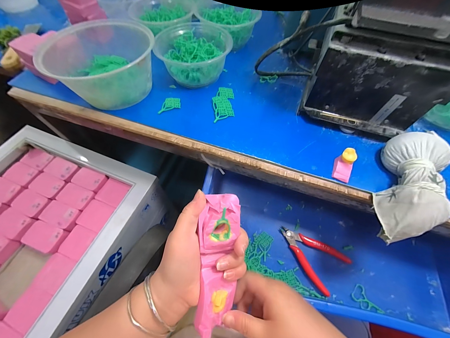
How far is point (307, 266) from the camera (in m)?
0.336
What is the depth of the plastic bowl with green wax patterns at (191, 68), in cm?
35.0
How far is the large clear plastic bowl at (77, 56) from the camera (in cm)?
32.1
